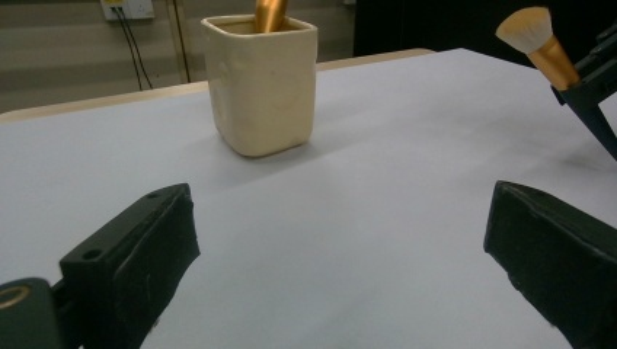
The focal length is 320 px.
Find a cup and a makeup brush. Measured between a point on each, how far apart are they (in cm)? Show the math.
Cup: pixel (259, 64), depth: about 24.0 cm
Makeup brush: pixel (264, 18), depth: about 28.1 cm
Difference across the image: about 5.6 cm
Depth difference = 28.1 - 24.0 = 4.1 cm
Total distance = sqrt(difference across the image^2 + depth difference^2) = sqrt(5.6^2 + 4.1^2) = 6.9 cm
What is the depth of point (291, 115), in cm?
28.4
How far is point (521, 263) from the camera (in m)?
0.070
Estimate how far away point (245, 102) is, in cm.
25.6
